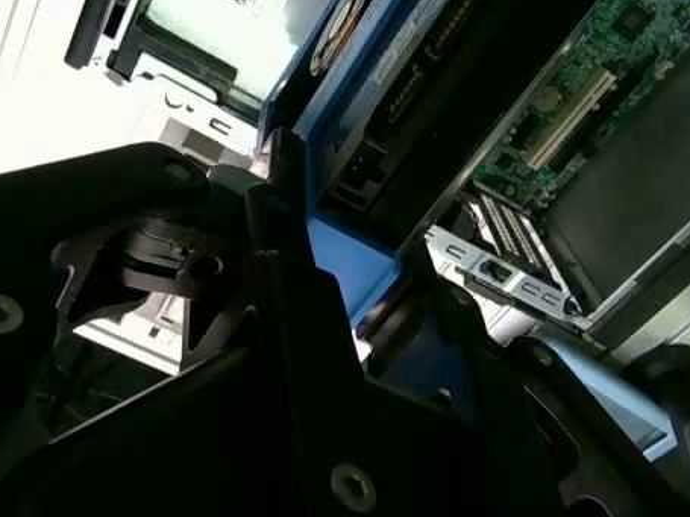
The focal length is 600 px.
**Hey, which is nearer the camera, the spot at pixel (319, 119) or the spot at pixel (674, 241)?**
The spot at pixel (319, 119) is nearer the lens.

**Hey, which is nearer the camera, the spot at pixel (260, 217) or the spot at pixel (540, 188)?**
The spot at pixel (260, 217) is nearer the lens.

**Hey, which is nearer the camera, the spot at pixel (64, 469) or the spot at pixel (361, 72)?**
The spot at pixel (64, 469) is nearer the lens.

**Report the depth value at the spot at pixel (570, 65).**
It's roughly 447mm from the lens.

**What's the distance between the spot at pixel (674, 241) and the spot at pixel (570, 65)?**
About 162mm, straight-line.

